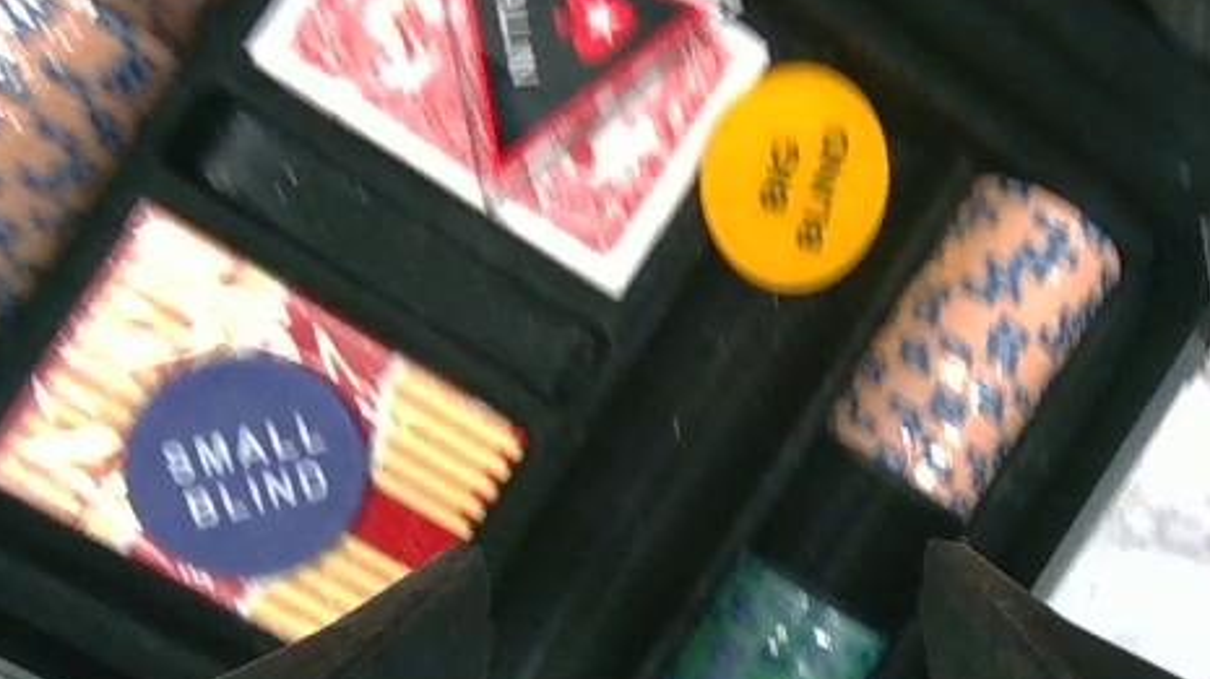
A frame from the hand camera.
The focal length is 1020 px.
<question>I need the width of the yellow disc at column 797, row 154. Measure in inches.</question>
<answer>roughly 2.0 in</answer>
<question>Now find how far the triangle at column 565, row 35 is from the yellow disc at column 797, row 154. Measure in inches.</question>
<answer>roughly 2.2 in</answer>
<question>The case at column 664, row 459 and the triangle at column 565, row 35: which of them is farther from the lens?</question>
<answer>the case</answer>
